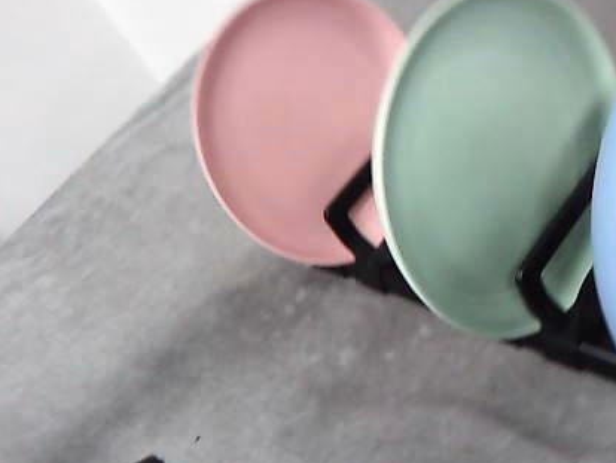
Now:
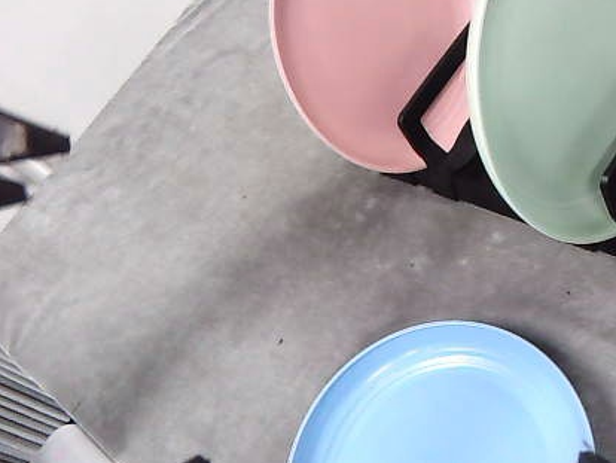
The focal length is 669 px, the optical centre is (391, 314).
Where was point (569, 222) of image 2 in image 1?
[489, 317]
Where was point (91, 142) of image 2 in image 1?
[32, 230]
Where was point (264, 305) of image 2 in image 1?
[184, 400]
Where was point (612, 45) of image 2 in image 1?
[528, 144]
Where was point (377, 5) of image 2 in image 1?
[307, 102]
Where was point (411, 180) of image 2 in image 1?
[341, 273]
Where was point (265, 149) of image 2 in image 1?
[202, 240]
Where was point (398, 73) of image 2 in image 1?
[328, 168]
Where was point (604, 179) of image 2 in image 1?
[519, 274]
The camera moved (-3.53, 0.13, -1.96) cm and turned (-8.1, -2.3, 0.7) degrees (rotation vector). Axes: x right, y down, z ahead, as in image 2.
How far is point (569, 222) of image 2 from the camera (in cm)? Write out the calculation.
Match in image 1: (489, 317)
Lens distortion: small
Without the rotation = (489, 317) rotated by (8.1, 2.3, -0.7) degrees = (517, 220)
Shift in x = 517 − 569 = -52 px
Pixels from centre = 517 − 391 = 126 px
Depth = (focal length × move right − pixels from centre × move ahead) / shift = (669 × (-3.53) − 126 × (-1.96)) / (-52) = (-2361.57 − (-246.96)) / (-52) = -2114.61 / (-52) = 40.7 cm
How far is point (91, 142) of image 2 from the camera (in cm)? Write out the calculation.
Match in image 1: (32, 230)
Lens distortion: small
Without the rotation = (32, 230) rotated by (8.1, 2.3, -0.7) degrees = (55, 139)
Shift in x = 55 − 91 = -36 px
Pixels from centre = 55 − 391 = -336 px
Depth = (focal length × move right − pixels from centre × move ahead) / shift = (669 × (-3.53) − (-336) × (-1.96)) / (-36) = (-2361.57 − 658.56) / (-36) = -3020.13 / (-36) = 83.9 cm
